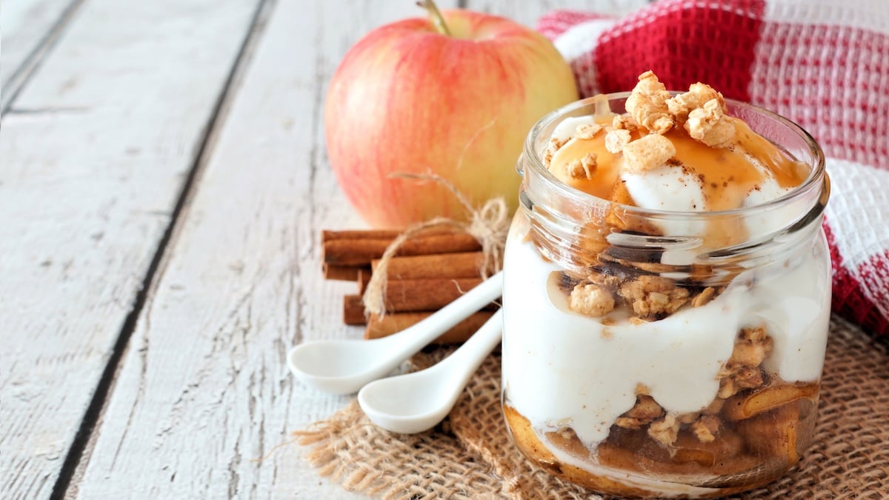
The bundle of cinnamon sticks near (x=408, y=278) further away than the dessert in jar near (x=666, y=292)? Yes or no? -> Yes
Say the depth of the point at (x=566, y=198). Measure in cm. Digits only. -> 34.7
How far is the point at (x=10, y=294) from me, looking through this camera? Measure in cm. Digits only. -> 46.5
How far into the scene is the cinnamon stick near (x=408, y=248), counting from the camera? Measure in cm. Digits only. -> 45.2
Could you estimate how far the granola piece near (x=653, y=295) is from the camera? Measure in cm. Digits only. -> 34.3
